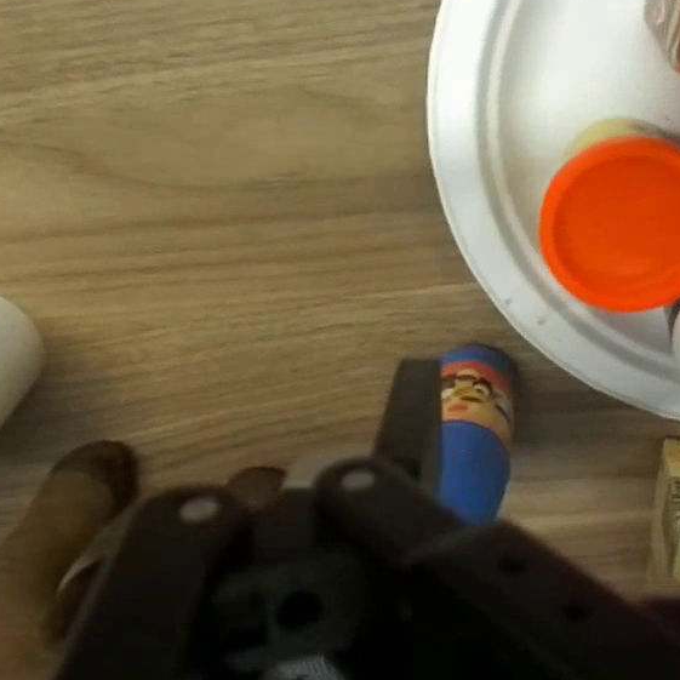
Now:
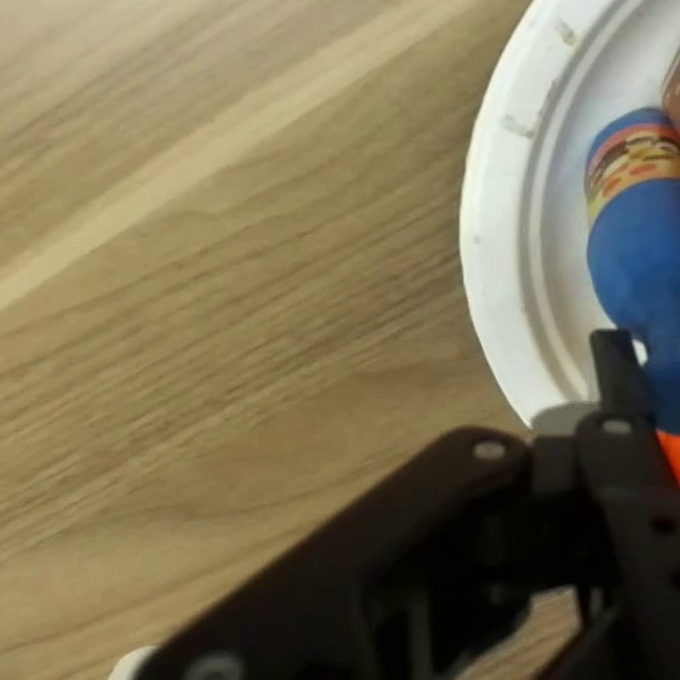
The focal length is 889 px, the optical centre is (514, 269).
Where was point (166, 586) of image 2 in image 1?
[26, 232]
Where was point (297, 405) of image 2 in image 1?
[230, 95]
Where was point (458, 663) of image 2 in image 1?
on the gripper
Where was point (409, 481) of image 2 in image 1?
on the gripper
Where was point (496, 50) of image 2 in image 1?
out of view
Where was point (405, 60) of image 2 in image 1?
out of view
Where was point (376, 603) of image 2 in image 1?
on the gripper
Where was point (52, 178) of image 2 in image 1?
out of view
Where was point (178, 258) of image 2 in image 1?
out of view
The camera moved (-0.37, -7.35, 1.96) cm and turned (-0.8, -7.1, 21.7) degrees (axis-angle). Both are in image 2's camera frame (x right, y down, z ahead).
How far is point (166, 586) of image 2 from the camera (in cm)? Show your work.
Same point in image 1: (26, 232)
Lens distortion: small
Corrected for the turn = (26, 232) rotated by (0.8, 7.1, -21.7) degrees = (176, 375)
Parallax in y = 375 - 586 = -211 px
Pixels from centre = 375 - 269 = 106 px
Depth = (focal length * move down - pixels from centre * move ahead) / parallax = (889 * (-7.35) - 106 * 1.96) / (-211) = (-6534.15 - 207.76) / (-211) = -6741.91 / (-211) = 32.0 cm
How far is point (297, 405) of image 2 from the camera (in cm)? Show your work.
Same point in image 1: (230, 95)
Lens distortion: small
Corrected for the turn = (230, 95) rotated by (0.8, 7.1, -21.7) degrees = (300, 182)
Parallax in y = 182 - 405 = -223 px
Pixels from centre = 182 - 269 = -87 px
Depth = (focal length * move down - pixels from centre * move ahead) / parallax = (889 * (-7.35) - (-87) * 1.96) / (-223) = (-6534.15 - (-170.52)) / (-223) = -6363.63 / (-223) = 28.5 cm
